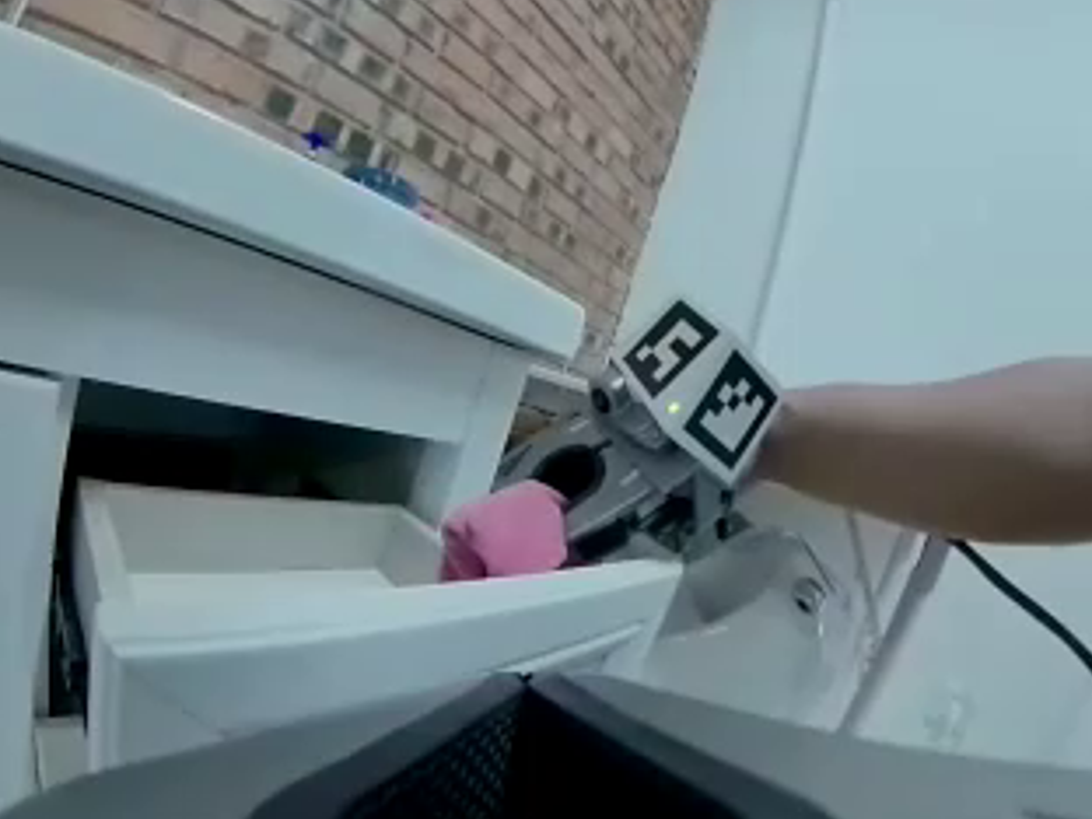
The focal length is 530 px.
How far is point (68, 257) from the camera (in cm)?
21.5
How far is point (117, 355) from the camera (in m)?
0.245
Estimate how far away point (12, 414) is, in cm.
21.2
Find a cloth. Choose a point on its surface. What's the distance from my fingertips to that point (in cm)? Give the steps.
Where the fingertips would meet: pixel (537, 640), depth: about 11.0 cm
Cloth: pixel (509, 533), depth: about 26.1 cm
Ahead = object depth - fingertip depth = 26.1 - 11.0 = 15.1 cm
Right of the fingertips: about -0.4 cm
Down from the fingertips: about 1.5 cm
Total distance = sqrt(ahead^2 + right^2 + down^2) = sqrt(15.1^2 + (-0.4)^2 + 1.5^2) = 15.2 cm
